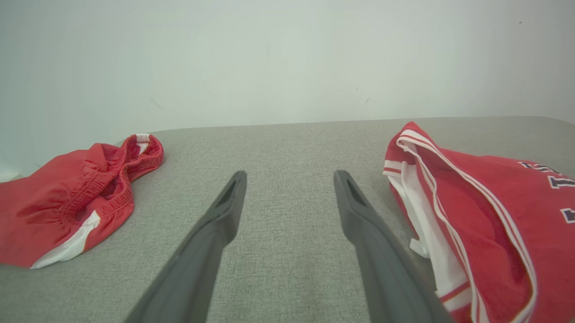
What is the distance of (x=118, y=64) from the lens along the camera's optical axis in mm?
543

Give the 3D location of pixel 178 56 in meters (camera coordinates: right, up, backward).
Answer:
(-0.283, 0.299, -0.541)

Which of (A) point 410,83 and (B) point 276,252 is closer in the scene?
(B) point 276,252

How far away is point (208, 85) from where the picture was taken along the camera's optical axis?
0.579 m

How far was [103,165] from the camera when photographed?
0.287 metres

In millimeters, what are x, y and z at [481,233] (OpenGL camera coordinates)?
(163, -52, -174)

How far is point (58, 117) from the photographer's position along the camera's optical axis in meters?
0.603

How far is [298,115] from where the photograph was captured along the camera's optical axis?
2.068ft

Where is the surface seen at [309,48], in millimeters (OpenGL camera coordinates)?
(54, 317, -543)

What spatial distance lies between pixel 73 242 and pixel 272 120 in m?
0.512

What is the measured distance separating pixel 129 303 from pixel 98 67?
656mm

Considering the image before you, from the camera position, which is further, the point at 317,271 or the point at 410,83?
the point at 410,83

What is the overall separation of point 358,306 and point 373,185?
14.2 cm

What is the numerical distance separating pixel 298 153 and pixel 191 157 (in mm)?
172

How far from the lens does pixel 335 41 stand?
1.758 ft

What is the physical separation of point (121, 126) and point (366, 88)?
2.379 ft

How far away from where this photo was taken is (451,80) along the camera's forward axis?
59.0 centimetres

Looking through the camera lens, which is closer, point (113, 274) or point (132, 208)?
point (113, 274)

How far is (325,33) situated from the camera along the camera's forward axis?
0.526 m

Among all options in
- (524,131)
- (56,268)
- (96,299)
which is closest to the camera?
(96,299)

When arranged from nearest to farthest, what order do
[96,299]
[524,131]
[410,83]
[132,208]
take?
[96,299]
[132,208]
[524,131]
[410,83]

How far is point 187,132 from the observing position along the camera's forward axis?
45.4 cm

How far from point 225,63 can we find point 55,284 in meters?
0.540
